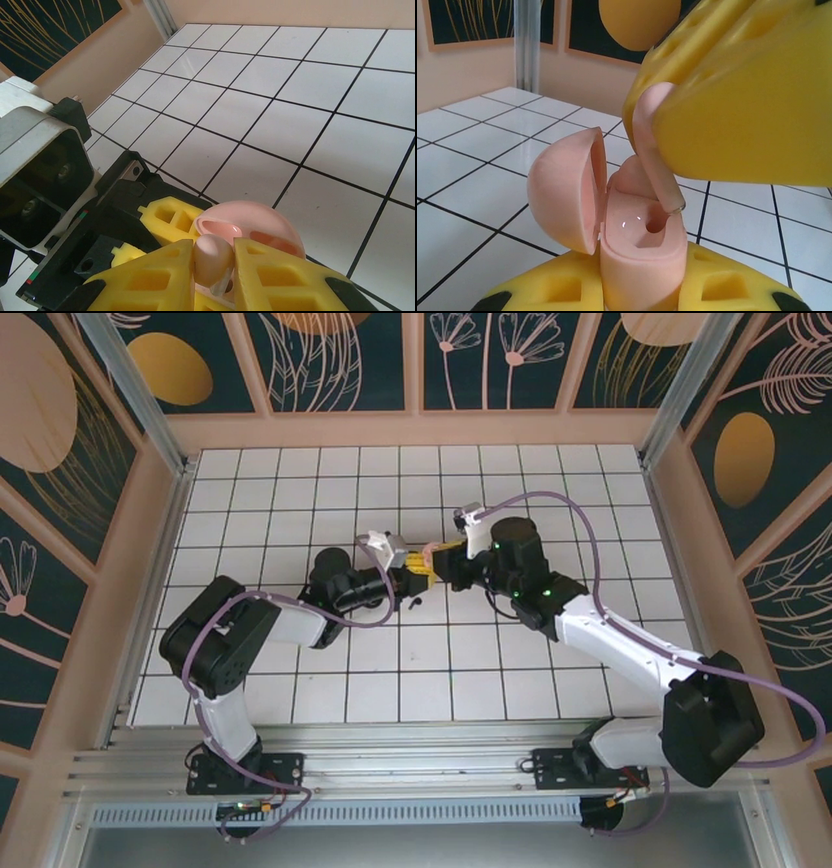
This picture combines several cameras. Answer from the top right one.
* **more remote of point [812, 206] and the open pink clamshell charging case at [640, 251]:** Point [812, 206].
* **the earbud at [658, 173] distance from lens:** 7.2 centimetres.
* **depth reading for point [713, 203]:** 42.1 centimetres.
